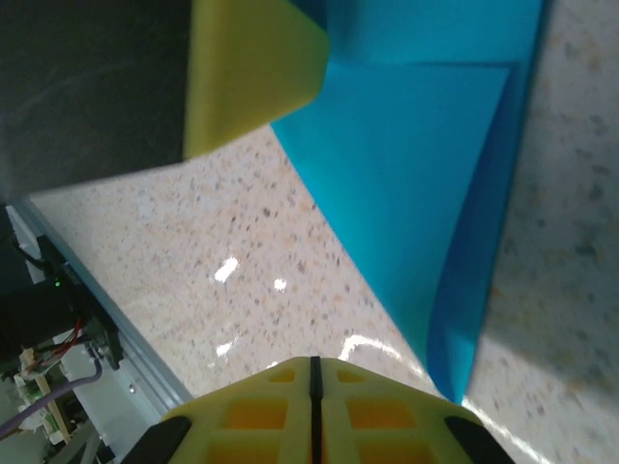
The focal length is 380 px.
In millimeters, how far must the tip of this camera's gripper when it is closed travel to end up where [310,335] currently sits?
56

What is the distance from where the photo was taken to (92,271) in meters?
0.364

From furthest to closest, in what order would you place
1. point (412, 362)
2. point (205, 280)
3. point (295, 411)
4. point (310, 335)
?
point (205, 280) > point (310, 335) > point (412, 362) > point (295, 411)

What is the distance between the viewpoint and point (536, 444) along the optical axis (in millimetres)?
96

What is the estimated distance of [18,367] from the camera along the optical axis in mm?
392

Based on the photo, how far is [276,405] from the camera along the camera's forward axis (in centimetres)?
6.9

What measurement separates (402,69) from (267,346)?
0.133 metres

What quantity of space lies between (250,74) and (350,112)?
3.7 cm

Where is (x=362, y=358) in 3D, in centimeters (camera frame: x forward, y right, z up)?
(13.2, 1.8, -4.3)

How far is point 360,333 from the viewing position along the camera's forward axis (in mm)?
128

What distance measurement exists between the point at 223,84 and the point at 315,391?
59 millimetres

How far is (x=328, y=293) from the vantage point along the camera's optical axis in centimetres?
13.3

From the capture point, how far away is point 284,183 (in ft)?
0.424

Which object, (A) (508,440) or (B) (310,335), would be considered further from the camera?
(B) (310,335)

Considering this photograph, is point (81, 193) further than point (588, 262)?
Yes

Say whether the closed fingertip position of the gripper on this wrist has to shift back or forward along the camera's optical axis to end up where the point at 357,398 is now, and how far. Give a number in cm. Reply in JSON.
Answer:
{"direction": "back", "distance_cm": 2.4}

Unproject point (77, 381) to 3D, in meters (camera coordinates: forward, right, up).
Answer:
(0.407, -0.253, -0.158)

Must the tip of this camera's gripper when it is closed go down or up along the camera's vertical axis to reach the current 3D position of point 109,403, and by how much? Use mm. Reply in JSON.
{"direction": "down", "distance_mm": 217}

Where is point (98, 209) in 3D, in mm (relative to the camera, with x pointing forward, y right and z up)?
(286, -162, 20)

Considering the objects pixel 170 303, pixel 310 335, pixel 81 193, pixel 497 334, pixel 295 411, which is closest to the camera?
pixel 295 411

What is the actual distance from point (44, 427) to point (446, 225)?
331.3cm

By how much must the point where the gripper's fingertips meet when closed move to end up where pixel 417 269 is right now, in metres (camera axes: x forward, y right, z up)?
(0.009, 0.027, 0.026)

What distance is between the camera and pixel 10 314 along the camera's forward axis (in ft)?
1.201

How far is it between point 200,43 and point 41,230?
0.540 metres

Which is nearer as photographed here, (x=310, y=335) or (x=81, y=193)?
(x=310, y=335)

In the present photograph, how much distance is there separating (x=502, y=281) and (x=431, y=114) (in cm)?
4.2

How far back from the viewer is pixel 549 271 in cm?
8.0
